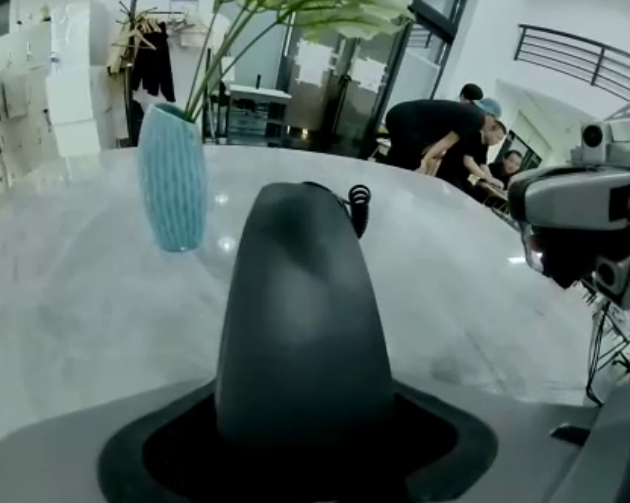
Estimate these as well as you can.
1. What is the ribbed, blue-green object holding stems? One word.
Vase
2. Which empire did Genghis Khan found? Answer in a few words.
The Mongol Empire
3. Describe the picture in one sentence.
A wide-angle robot camera view shows a pale tabletop with a ribbed vase holding a leafy plant, a dark gripper part in front, and people leaning over in the background.
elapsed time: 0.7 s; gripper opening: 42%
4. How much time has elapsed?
0.7 seconds
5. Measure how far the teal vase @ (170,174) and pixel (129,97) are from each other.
269 centimeters
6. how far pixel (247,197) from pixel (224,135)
298 centimeters
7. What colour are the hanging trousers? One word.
Black
